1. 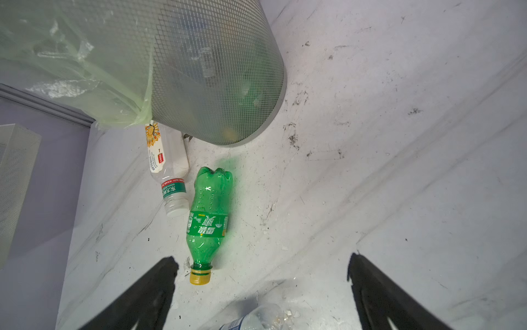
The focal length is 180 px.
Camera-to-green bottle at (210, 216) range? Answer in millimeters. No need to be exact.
275
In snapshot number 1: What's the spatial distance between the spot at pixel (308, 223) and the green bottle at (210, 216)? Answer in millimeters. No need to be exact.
143
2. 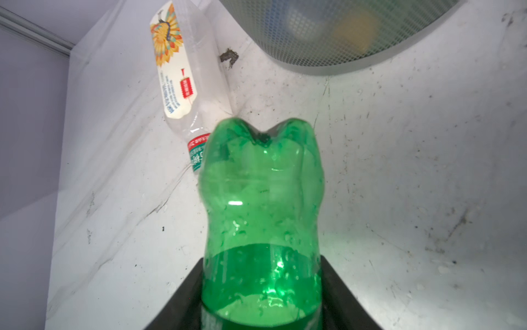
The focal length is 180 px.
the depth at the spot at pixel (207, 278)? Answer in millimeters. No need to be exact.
74
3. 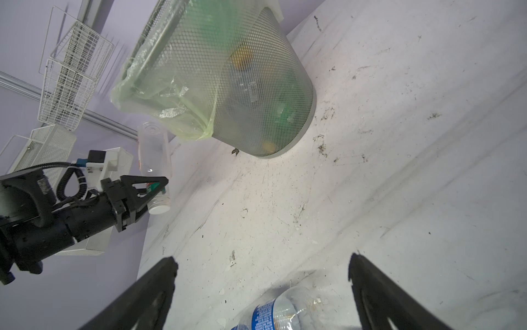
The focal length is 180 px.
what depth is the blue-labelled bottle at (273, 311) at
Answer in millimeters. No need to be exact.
249
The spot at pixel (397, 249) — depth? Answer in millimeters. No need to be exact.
230
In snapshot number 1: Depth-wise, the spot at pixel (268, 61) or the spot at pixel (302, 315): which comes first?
spot at pixel (302, 315)
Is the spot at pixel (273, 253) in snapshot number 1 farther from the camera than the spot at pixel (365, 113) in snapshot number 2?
Yep.
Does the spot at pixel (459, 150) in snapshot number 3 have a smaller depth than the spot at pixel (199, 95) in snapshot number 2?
Nope.
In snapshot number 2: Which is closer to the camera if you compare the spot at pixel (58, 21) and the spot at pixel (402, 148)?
spot at pixel (402, 148)
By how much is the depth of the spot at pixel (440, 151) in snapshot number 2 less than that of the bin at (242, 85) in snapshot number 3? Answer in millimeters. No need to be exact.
131
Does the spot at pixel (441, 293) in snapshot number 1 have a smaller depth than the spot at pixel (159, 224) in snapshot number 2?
Yep.
